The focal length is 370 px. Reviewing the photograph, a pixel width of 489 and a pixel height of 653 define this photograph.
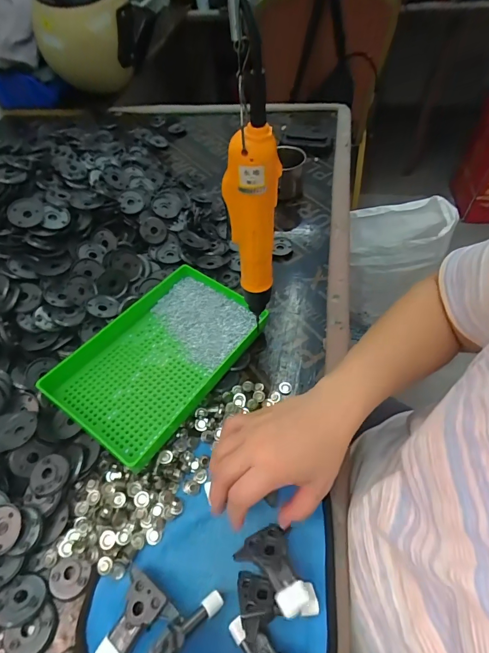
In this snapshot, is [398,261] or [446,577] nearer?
[446,577]

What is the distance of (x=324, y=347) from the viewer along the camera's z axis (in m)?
0.479

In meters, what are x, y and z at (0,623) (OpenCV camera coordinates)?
(-0.207, 0.251, 0.315)

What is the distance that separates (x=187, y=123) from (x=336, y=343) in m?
0.697

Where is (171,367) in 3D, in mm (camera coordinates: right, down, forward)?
(-88, 49, 445)

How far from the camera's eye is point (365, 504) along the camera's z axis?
0.341 meters

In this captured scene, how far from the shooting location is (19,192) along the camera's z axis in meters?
0.496

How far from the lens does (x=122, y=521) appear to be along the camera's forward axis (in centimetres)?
36.4

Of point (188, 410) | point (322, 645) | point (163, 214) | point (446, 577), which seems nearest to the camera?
point (446, 577)

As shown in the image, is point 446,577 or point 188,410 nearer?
point 446,577

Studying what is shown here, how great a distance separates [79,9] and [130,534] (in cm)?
97.0

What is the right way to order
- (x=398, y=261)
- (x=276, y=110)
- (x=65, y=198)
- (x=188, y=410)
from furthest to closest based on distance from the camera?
(x=276, y=110) > (x=398, y=261) > (x=65, y=198) > (x=188, y=410)

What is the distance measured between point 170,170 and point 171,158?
4.7cm

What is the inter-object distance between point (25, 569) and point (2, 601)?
28 mm

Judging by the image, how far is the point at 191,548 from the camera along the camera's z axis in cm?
35.6

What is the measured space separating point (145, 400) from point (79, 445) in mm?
83

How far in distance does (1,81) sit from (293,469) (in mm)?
1165

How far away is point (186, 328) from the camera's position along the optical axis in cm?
47.7

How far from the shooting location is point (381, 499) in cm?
33.1

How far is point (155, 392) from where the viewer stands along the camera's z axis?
0.425 meters

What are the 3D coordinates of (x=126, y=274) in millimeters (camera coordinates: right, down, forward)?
(-167, -75, 518)

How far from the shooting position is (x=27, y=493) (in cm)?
37.4

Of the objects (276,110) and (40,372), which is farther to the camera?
(276,110)
